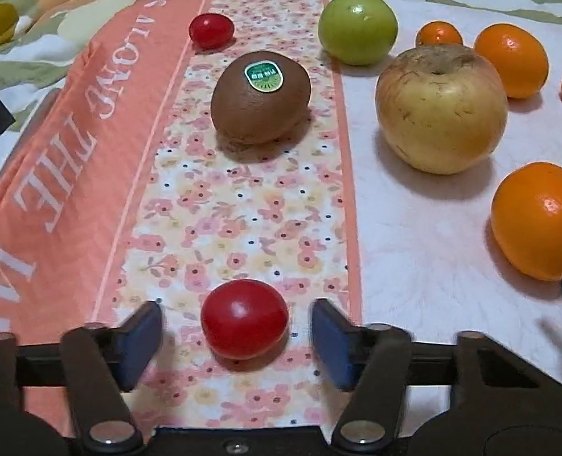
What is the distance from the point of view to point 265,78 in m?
0.21

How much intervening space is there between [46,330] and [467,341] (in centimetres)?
16.0

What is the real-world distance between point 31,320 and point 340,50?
24.5cm

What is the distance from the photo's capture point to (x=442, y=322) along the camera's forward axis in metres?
0.17

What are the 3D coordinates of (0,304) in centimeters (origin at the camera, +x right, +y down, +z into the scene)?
(-11.6, 3.3, 14.8)

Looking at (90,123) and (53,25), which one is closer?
(90,123)

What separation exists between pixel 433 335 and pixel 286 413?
70mm

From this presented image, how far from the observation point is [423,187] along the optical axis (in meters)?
0.22

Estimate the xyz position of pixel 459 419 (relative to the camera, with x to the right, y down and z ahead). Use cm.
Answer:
(3.2, 3.3, 6.4)

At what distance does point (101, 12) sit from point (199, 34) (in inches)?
20.59

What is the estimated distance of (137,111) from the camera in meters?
0.26

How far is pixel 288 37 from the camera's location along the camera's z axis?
1.032 ft

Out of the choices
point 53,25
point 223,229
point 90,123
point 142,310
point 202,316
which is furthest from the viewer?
point 53,25

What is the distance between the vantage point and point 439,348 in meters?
0.10

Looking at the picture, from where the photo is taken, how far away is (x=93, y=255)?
0.19m

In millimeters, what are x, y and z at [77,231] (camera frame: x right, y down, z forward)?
(-103, 2, 199)

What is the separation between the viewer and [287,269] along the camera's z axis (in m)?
0.19

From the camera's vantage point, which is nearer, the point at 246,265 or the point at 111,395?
the point at 111,395

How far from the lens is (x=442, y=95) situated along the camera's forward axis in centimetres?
18.2

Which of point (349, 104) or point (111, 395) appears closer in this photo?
point (111, 395)

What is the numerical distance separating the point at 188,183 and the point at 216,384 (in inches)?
4.27

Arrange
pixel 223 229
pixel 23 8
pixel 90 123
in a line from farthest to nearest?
pixel 23 8 → pixel 90 123 → pixel 223 229

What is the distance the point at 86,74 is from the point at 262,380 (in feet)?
0.74
